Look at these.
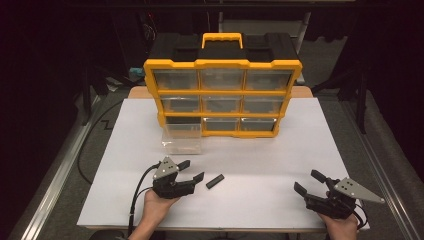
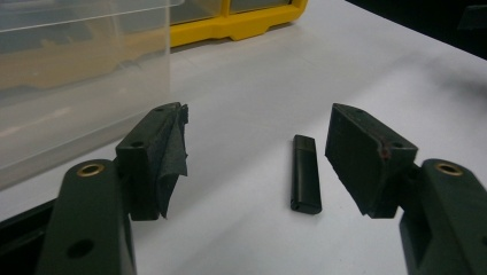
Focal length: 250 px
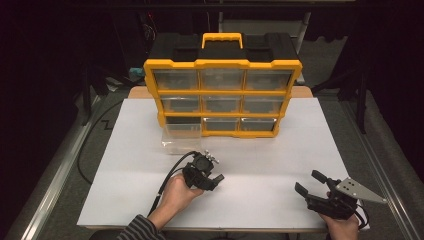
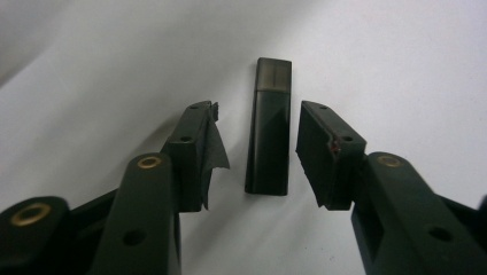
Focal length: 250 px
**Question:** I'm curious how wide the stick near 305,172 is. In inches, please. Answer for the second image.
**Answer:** About 0.7 in

